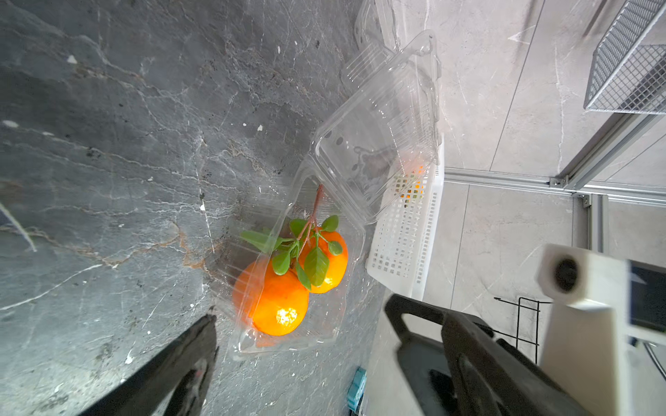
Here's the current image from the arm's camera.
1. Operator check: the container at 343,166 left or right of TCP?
right
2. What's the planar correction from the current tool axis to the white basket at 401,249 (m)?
right: 0.136 m, down: 0.199 m
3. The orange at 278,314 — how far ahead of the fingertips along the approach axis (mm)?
55 mm
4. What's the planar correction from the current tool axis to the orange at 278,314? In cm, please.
left: 3.9 cm, down: 6.0 cm
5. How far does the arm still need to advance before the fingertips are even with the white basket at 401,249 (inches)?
11.9 in
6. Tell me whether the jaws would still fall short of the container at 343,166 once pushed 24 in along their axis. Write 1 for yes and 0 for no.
0
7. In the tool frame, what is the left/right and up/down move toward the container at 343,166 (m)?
right: 0.018 m, down: 0.029 m
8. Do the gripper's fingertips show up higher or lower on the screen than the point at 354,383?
higher
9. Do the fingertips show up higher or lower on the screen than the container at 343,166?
lower
